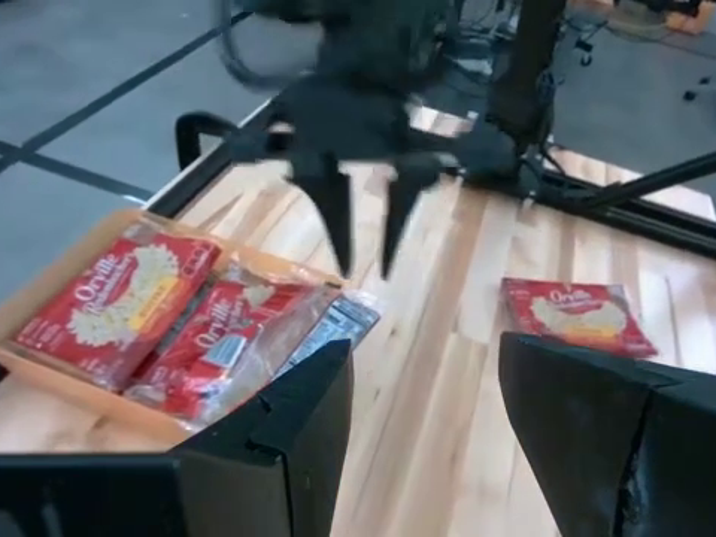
1. Left/right offset of the basket near (0,324) with respect to the end effector? No need to be exact. Use a full sentence.
The sideways correction needed to align the end effector with the basket near (0,324) is 0.33 metres to the left.
2. How much more forward travel do the fingers need to be level with the basket near (0,324)? No need to be exact. Use a full sentence.
Moving straight along its axis, the tool tip reaches the level of the basket near (0,324) after 0.26 metres.
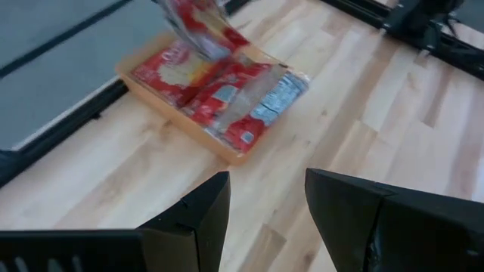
3. Left/right offset of the basket near (133,79) with respect to the end effector? No need to be exact. Use a full sentence.
The sideways correction needed to align the end effector with the basket near (133,79) is 0.19 metres to the left.
4. How much more forward travel do the fingers need to be level with the basket near (133,79)? No need to be exact. Use a full sentence.
Moving straight along its axis, the tool tip reaches the level of the basket near (133,79) after 0.31 metres.
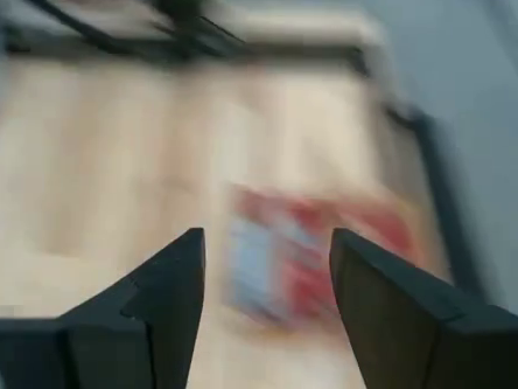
5. Left/right offset of the bags near (305,261) with respect to the end effector? No need to be exact. Use a full sentence.
The sideways correction needed to align the end effector with the bags near (305,261) is 0.09 metres to the right.
6. How much more forward travel do the fingers need to be level with the bags near (305,261)? No need to be exact. Use a full sentence.
Moving straight along its axis, the tool tip reaches the level of the bags near (305,261) after 0.33 metres.
